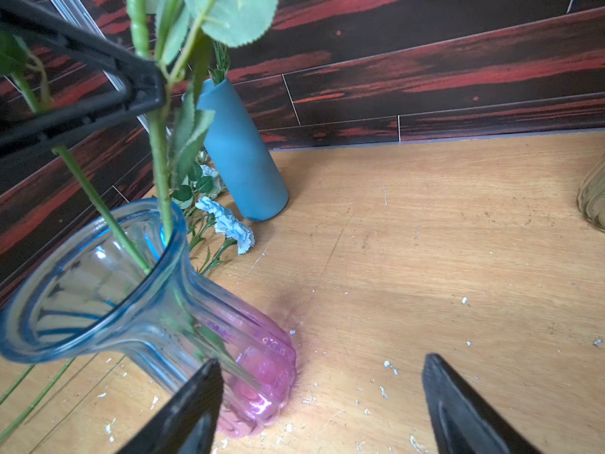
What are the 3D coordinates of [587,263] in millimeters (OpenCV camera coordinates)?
(315, 37, 260)

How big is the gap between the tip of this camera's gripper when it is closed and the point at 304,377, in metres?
0.217

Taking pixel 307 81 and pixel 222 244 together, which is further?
pixel 307 81

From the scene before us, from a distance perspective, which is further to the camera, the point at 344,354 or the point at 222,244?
the point at 222,244

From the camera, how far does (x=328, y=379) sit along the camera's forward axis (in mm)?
275

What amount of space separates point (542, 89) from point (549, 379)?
15.82 inches

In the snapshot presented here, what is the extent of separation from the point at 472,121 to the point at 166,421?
22.13 inches

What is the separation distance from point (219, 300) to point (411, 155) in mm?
422

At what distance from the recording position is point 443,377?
75mm

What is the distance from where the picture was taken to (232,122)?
1.235 feet

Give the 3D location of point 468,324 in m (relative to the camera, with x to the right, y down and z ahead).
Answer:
(0.179, 0.098, 0.262)

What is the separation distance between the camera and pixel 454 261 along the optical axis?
31.1 centimetres

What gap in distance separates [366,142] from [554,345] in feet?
1.468

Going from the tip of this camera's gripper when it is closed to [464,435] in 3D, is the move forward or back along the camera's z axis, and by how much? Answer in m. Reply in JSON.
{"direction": "back", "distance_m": 0.036}

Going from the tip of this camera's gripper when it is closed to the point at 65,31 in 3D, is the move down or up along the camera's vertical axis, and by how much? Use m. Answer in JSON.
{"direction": "up", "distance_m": 0.117}

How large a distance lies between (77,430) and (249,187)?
1.210ft

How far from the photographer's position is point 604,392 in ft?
0.649

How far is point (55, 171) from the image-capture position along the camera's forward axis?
607mm

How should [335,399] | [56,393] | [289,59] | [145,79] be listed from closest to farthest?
[145,79]
[335,399]
[56,393]
[289,59]

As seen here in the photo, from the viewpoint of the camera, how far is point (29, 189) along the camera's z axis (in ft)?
1.881

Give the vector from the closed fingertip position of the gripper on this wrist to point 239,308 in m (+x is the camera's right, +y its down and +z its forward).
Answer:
(-0.058, 0.013, 0.122)

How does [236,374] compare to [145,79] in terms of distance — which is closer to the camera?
[145,79]

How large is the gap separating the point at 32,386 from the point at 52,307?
0.393m

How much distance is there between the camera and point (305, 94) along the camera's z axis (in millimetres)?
540

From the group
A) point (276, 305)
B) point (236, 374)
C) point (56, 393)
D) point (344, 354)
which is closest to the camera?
point (236, 374)

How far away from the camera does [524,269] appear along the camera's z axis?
278 millimetres

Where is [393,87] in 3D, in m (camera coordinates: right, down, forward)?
(0.171, -0.242, 0.461)
